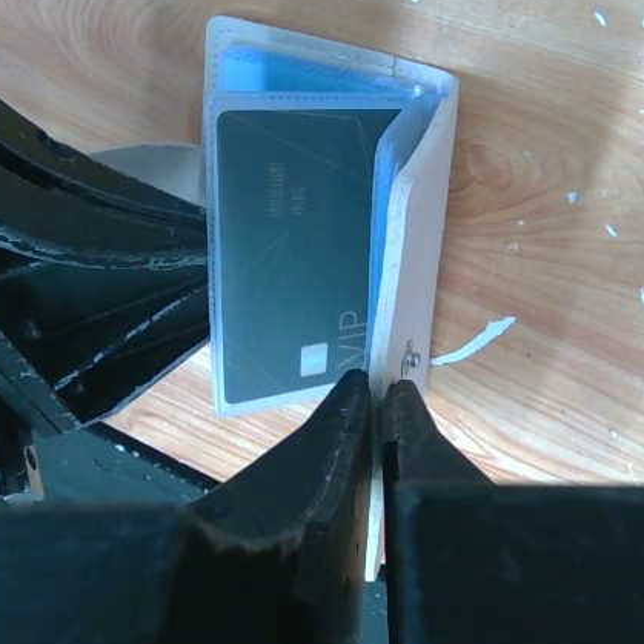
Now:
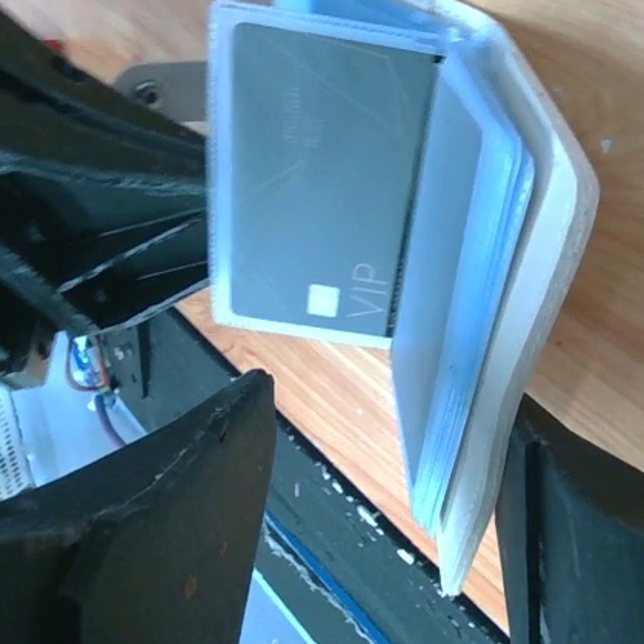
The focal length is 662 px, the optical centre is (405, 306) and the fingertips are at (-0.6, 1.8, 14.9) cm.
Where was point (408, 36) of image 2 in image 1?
[377, 98]
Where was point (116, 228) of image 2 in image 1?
[104, 310]
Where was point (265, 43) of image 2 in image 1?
[249, 126]
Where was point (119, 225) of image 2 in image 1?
[108, 307]
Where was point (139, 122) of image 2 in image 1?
[136, 196]
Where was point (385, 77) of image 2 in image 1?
[356, 137]
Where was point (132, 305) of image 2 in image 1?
[115, 391]
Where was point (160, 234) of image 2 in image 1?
[159, 311]
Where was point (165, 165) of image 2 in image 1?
[179, 239]
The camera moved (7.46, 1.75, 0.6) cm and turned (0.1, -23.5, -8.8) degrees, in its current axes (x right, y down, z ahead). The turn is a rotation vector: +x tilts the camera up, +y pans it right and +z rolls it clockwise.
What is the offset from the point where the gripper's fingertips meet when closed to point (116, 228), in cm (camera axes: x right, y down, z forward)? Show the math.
Match in image 1: (104, 310)
Lens distortion: small
Without the rotation = (104, 310) rotated by (-0.1, 23.5, 8.8) degrees = (396, 289)
Parallax in x = 396 − 116 = 280 px
Pixels from centre = 396 − 405 = -9 px
Depth = (focal length × move right − pixels from centre × move ahead) / parallax = (662 × 7.46 − (-9) × 0.6) / 280 = (4938.52 − (-5.4)) / 280 = 4943.92 / 280 = 17.7 cm
Right of the camera = (x − centre x) × depth / focal length = (116 − 405) × 17.7 / 662 = -7.7 cm
Down from the camera = (y − centre y) × depth / focal length = (228 − 306) × 17.7 / 662 = -2.1 cm
From the fingertips = (right, down, depth) − fingertips = (-7.7, -2.1, 17.7) − (-0.6, 1.8, 14.9) = (-7.1, -3.9, 2.8) cm
Would closing now pinch that exact spot? no
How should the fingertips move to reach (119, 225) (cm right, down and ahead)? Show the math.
Match in image 1: (108, 307)
Lens distortion: small
Without the rotation = (108, 307) rotated by (-0.1, 23.5, 8.8) degrees = (399, 286)
Parallax in x = 399 − 119 = 280 px
Pixels from centre = 399 − 405 = -6 px
Depth = (focal length × move right − pixels from centre × move ahead) / parallax = (662 × 7.46 − (-6) × 0.6) / 280 = (4938.52 − (-3.6)) / 280 = 4942.12 / 280 = 17.7 cm
Right of the camera = (x − centre x) × depth / focal length = (119 − 405) × 17.7 / 662 = -7.6 cm
Down from the camera = (y − centre y) × depth / focal length = (225 − 306) × 17.7 / 662 = -2.2 cm
From the fingertips = (right, down, depth) − fingertips = (-7.6, -2.2, 17.7) − (-0.6, 1.8, 14.9) = (-7.0, -4.0, 2.8) cm
Would closing now pinch that exact spot? no
